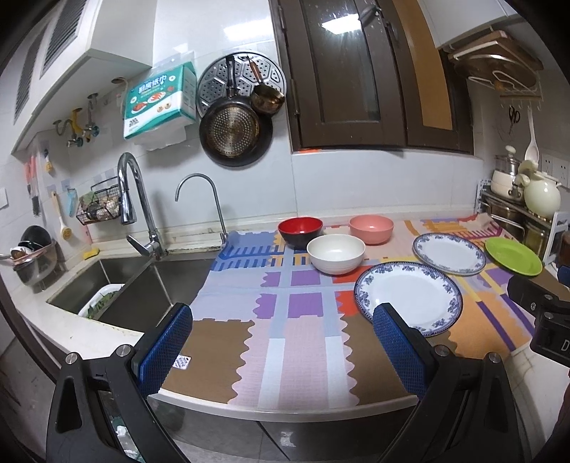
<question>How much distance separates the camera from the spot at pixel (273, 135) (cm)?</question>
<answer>57.0</answer>
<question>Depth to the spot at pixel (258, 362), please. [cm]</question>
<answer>26.7</answer>
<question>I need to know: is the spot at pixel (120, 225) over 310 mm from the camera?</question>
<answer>Yes</answer>
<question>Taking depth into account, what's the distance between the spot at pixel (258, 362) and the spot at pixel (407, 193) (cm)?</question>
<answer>63.6</answer>
